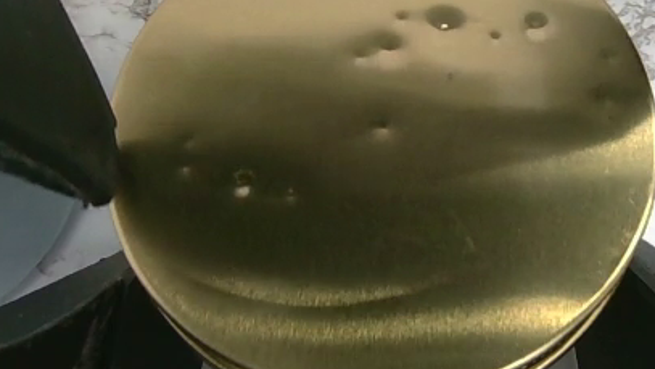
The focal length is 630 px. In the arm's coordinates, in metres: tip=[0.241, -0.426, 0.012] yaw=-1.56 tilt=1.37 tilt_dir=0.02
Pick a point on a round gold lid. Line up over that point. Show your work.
Round gold lid: pixel (385, 157)
Spot straight below the gripper: (391, 219)
Offset right in the image ≈ 0.004 m
Offset up in the image ≈ -0.014 m (measured in the arm's xy plane; from this camera angle, the point appears above the landing spot)
Image right, in the arm's axes = (cos(yaw), sin(yaw)) = (cos(-1.56), sin(-1.56)) = (0.011, -1.000)
Image up, in the arm's axes = (-sin(yaw), cos(yaw)) = (1.000, 0.011)
Move = offset right × image right + offset up × image up = 0.004 × (0.011, -1.000) + (-0.014) × (1.000, 0.011) = (-0.014, -0.004) m
Target = tip + move = (0.241, -0.426) + (-0.014, -0.004) = (0.227, -0.430) m
Distance to move = √((-0.014)² + (-0.004)²) = 0.015 m
Already lined up (within 0.02 m)? 0.015 < 0.02, so yes
